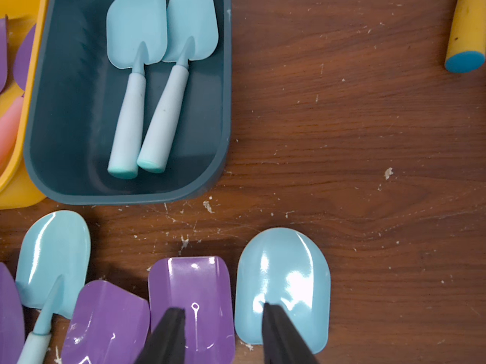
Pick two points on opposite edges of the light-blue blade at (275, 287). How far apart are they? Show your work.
Actual size: about 7.2 cm
Endpoints: (236, 285), (330, 292)
Size in pixels = sqrt((330 - 236)^2 + (292 - 285)^2) = 94 px
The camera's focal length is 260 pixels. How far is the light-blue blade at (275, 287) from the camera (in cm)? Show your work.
Depth = focal length * actual size / size in pixels = 260 * 7.2 / 94 = 19.9 cm
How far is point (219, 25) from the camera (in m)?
0.271
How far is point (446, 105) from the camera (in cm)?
23.2
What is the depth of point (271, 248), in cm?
21.1
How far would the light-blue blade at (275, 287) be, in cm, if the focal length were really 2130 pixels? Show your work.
Depth = focal length * actual size / size in pixels = 2130 * 7.2 / 94 = 163.1 cm
